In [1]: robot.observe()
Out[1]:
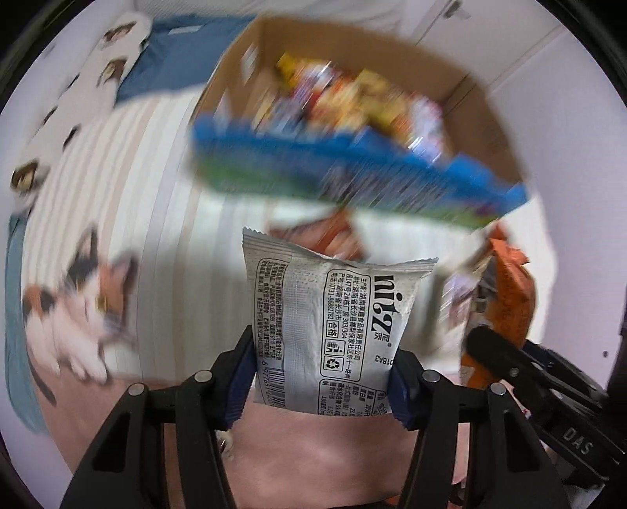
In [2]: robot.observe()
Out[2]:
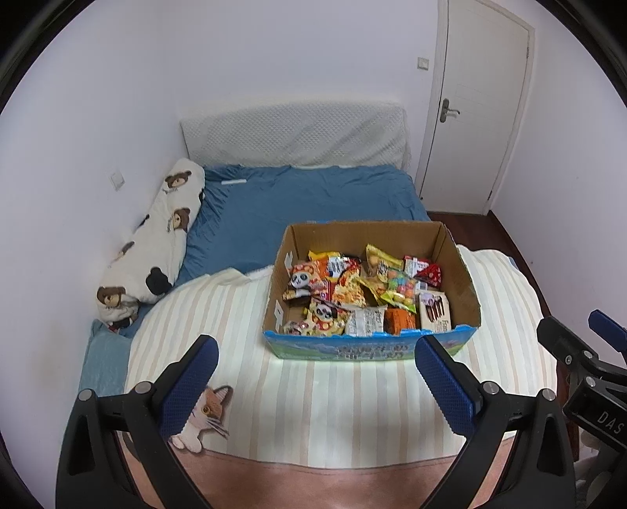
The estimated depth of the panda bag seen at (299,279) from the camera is 43 cm.
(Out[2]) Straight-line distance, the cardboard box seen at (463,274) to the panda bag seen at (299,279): 30 cm.
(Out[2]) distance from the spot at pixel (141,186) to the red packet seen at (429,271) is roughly 137 cm
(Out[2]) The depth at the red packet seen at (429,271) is 46 cm.
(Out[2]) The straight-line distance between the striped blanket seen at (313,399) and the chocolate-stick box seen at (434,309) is 27 cm.
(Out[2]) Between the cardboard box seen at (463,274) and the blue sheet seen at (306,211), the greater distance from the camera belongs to the blue sheet.
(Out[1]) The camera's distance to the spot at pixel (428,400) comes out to 7 cm.
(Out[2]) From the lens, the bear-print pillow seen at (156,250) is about 93 cm away.
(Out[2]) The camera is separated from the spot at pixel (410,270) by 50 cm.
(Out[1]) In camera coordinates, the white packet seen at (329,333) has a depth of 9 cm.
